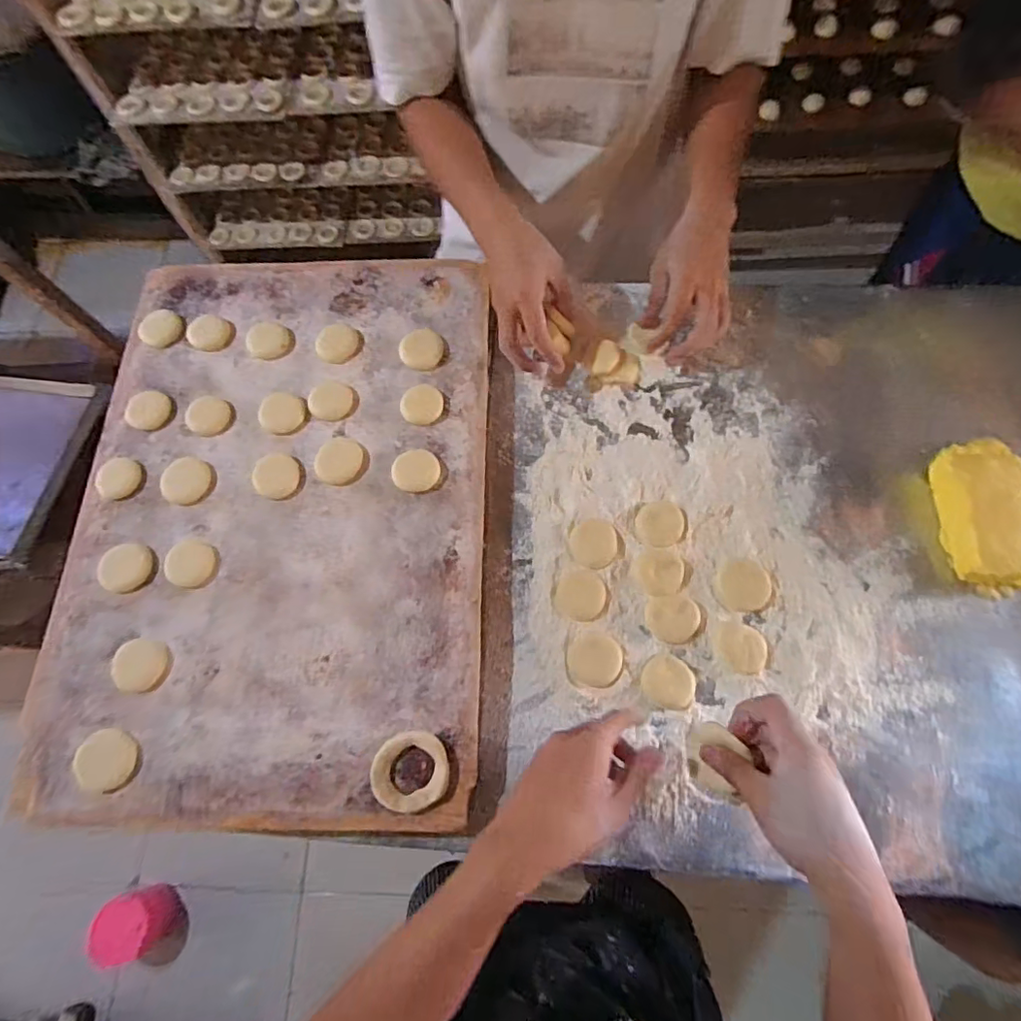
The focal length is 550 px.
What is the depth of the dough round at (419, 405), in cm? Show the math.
Edges: (399, 405), (445, 405)
Actual size: about 5.1 cm
Size in the image = 445 - 399 = 46 px
Depth = focal length * actual size / size in the image = 550 * 5.1 / 46 = 61.0 cm
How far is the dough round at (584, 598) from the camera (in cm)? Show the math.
Edges: (553, 596), (608, 596)
Actual size: about 5.6 cm
Size in the image = 608 - 553 = 55 px
Depth = focal length * actual size / size in the image = 550 * 5.6 / 55 = 56.0 cm
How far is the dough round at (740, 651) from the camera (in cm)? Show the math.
Edges: (713, 648), (768, 648)
Actual size: about 5.3 cm
Size in the image = 768 - 713 = 55 px
Depth = focal length * actual size / size in the image = 550 * 5.3 / 55 = 53.0 cm
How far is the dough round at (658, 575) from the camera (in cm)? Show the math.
Edges: (636, 572), (687, 572)
Actual size: about 5.2 cm
Size in the image = 687 - 636 = 51 px
Depth = focal length * actual size / size in the image = 550 * 5.2 / 51 = 56.1 cm
